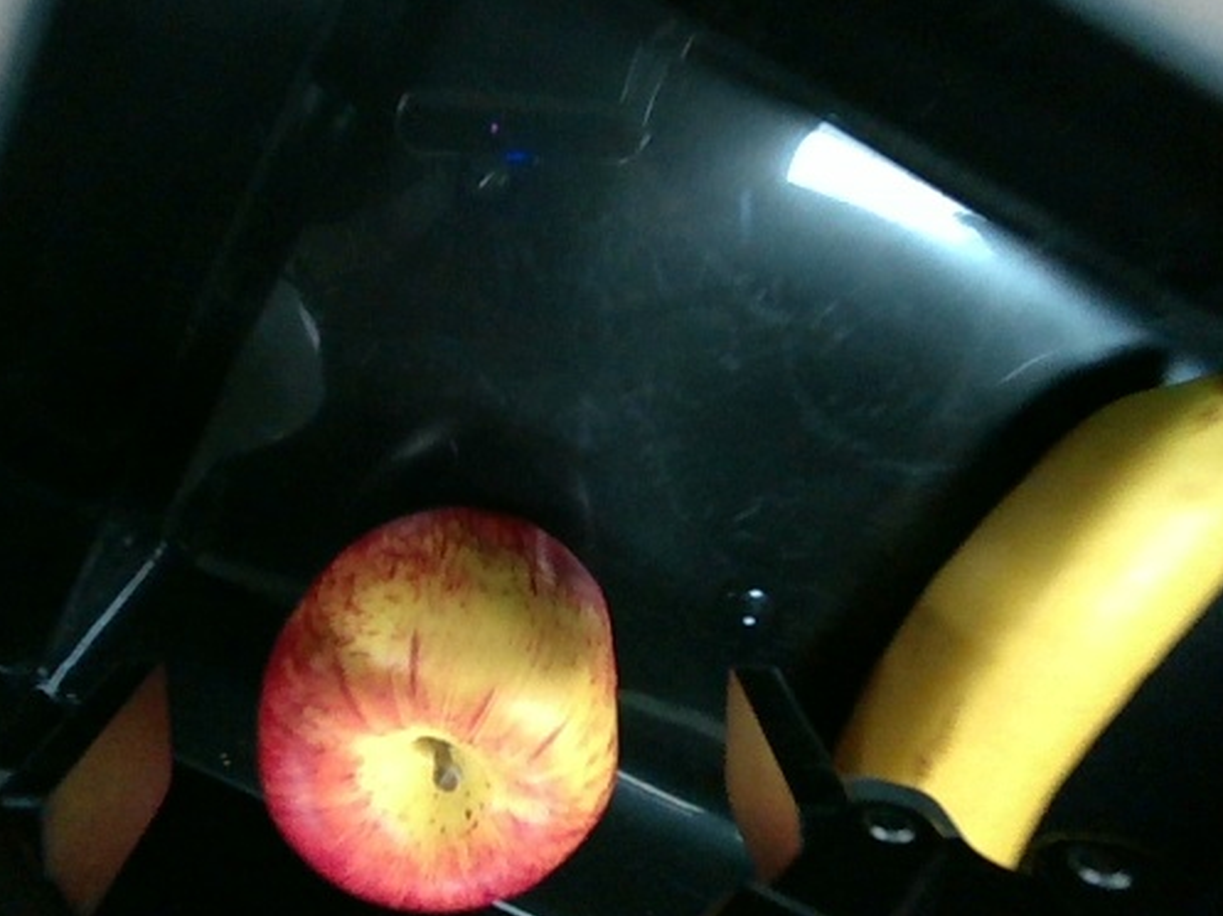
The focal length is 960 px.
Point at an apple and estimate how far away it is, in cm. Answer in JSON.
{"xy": [436, 700], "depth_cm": 16.6}
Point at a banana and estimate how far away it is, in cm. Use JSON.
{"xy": [1115, 545], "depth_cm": 18.7}
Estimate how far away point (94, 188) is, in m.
0.149
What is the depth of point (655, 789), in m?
0.243
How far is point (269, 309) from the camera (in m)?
0.217
